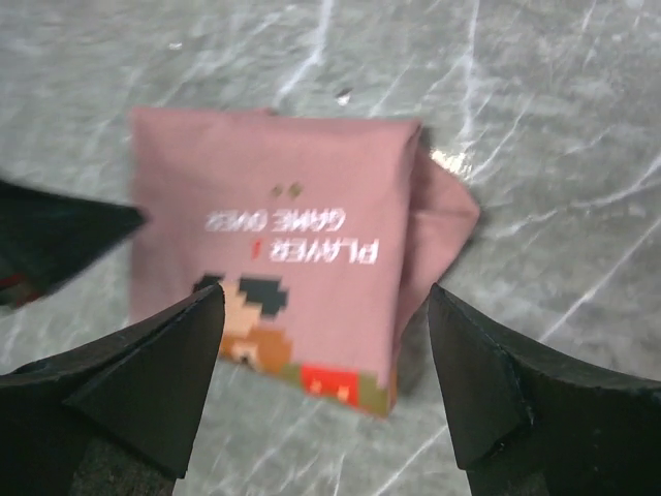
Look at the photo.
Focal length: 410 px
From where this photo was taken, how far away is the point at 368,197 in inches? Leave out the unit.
10.3
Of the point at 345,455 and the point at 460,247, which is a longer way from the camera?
point at 345,455
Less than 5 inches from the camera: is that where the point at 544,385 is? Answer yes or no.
yes
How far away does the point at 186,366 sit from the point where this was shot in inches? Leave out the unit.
4.5
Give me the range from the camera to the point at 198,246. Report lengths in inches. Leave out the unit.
12.5
